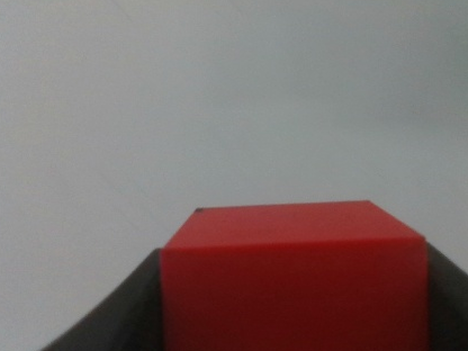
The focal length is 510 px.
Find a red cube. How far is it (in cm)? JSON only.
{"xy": [294, 279], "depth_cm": 10.2}
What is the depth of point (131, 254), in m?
0.24
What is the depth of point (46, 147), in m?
0.24
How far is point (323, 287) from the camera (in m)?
0.10
